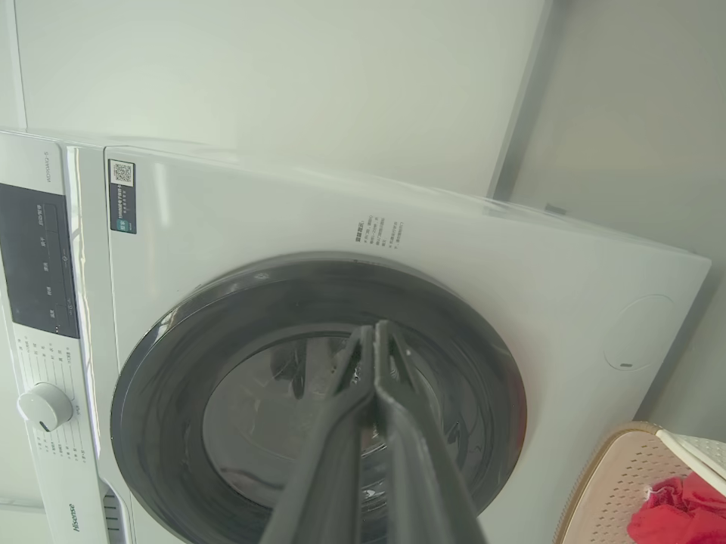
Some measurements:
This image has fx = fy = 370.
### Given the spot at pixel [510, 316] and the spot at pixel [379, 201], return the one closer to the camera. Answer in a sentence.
Between the spot at pixel [510, 316] and the spot at pixel [379, 201], the lens is nearest to the spot at pixel [379, 201].

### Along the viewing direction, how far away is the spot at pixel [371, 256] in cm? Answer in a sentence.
The z-distance from the camera to the spot at pixel [371, 256] is 36.3 cm.

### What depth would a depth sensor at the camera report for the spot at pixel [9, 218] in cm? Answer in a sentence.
The distance from the camera to the spot at pixel [9, 218] is 30.7 cm.

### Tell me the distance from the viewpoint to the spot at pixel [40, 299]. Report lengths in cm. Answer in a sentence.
From where the picture was taken, the spot at pixel [40, 299] is about 32.7 cm away.

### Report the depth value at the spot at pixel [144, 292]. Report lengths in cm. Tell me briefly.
The depth of the spot at pixel [144, 292] is 35.6 cm.

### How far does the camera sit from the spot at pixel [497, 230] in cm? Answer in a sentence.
Looking through the camera, the spot at pixel [497, 230] is about 38.0 cm away.

